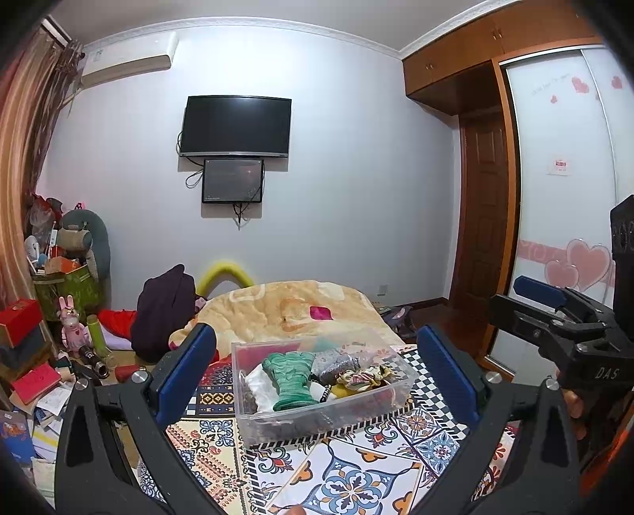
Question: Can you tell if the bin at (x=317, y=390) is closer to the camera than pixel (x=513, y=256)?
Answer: Yes.

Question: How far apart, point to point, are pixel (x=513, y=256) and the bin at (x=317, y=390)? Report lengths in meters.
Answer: 1.4 metres.

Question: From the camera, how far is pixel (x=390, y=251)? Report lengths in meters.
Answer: 2.0 metres.

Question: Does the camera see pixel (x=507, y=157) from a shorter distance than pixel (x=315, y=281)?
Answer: No.

